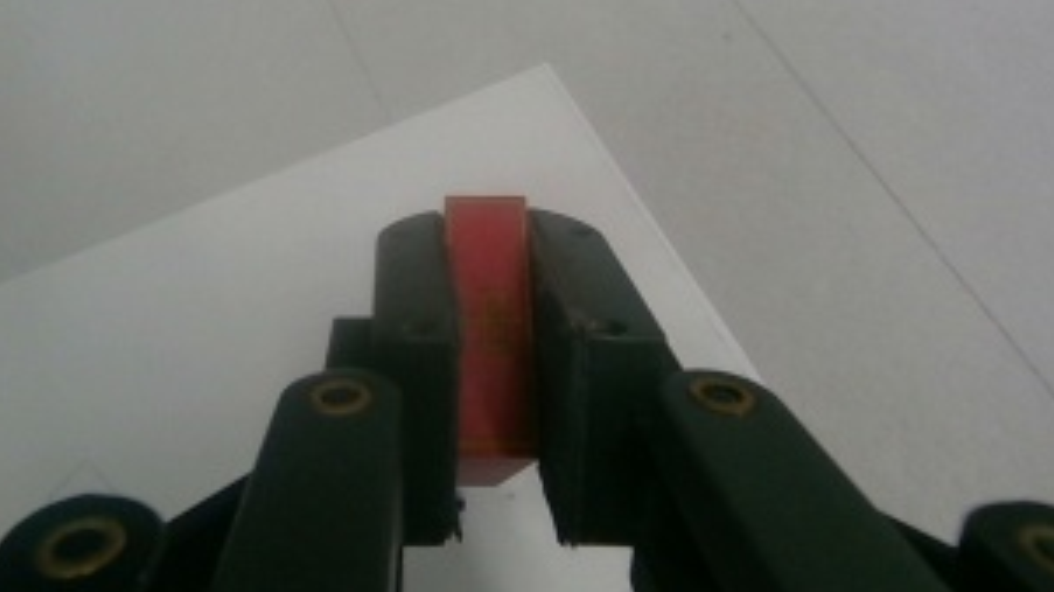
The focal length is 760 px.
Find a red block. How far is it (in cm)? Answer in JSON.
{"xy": [491, 324], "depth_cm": 9.5}
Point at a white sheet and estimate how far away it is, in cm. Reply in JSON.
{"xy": [201, 324], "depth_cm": 15.6}
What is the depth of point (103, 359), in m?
0.153
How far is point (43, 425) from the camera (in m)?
0.148
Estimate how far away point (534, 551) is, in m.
0.134
